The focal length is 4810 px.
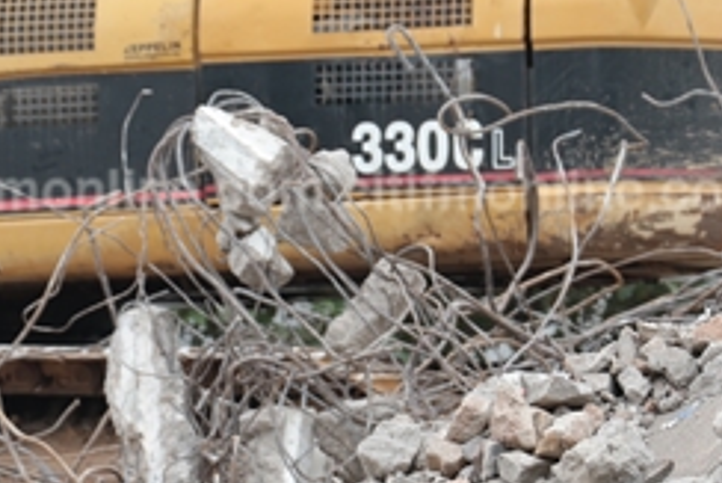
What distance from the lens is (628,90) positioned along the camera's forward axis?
15.1 m

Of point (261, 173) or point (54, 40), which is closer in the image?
point (261, 173)

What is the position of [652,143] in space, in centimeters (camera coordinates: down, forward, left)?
(-31, 1523, -92)

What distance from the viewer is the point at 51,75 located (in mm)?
16035

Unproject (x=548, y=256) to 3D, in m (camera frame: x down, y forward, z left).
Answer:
(0.05, 15.32, -0.60)

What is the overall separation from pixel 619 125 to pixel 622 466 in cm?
575

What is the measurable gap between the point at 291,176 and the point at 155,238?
9.81 feet

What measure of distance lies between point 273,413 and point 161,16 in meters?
3.92

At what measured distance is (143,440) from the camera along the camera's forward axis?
12.6 m

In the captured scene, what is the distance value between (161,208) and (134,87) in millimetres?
2777

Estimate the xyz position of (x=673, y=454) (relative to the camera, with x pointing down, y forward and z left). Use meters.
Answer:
(0.44, 9.98, -0.65)

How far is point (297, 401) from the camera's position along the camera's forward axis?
1281cm

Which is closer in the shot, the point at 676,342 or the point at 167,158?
the point at 676,342

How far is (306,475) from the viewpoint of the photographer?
1182 centimetres

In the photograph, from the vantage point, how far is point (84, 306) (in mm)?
17315

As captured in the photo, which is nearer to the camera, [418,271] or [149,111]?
[418,271]

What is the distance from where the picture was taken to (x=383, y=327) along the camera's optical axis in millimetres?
12726

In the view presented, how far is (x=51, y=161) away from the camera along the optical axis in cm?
1608

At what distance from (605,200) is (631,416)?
3.88m

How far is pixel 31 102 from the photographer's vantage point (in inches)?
631

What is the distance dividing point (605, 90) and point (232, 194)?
2.58 m
